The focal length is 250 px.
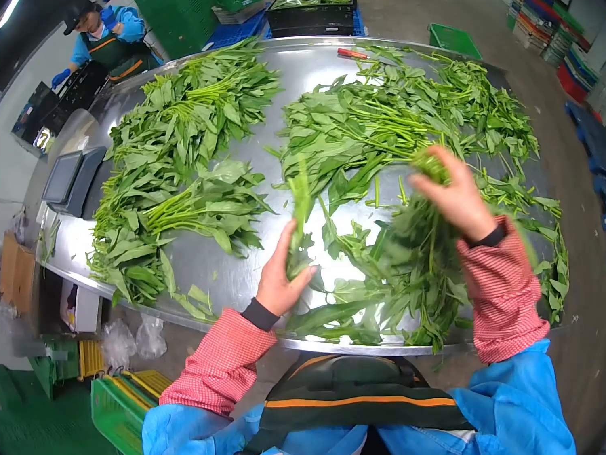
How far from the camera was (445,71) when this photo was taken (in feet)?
2.16

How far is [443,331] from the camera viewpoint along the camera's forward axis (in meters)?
0.46

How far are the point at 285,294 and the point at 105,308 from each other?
189.1 cm

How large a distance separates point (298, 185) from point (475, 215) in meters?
0.24

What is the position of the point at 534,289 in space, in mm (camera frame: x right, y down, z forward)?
(292, 76, 201)

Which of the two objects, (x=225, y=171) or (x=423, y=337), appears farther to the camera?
(x=225, y=171)

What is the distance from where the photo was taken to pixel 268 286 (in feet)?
1.17

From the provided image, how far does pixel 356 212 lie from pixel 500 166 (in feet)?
1.67

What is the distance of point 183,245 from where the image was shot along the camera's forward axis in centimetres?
61.7

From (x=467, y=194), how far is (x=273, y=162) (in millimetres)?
509

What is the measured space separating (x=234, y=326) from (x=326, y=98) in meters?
0.64

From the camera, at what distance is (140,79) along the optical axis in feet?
3.63

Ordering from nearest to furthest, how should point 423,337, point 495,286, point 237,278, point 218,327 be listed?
point 495,286 → point 218,327 → point 423,337 → point 237,278

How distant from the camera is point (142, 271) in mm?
562

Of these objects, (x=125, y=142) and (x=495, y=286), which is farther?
(x=125, y=142)

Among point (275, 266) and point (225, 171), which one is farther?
point (225, 171)

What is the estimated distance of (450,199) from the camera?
9.97 inches

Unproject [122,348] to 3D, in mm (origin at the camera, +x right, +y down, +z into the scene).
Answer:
(-1421, 932, 1372)

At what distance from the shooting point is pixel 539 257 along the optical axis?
0.45 meters

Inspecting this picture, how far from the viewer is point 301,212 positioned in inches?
13.87

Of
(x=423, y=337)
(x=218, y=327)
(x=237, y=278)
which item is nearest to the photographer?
(x=218, y=327)

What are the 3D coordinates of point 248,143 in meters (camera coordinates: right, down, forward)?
(-0.164, -0.253, 0.702)

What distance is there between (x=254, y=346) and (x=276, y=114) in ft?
2.15
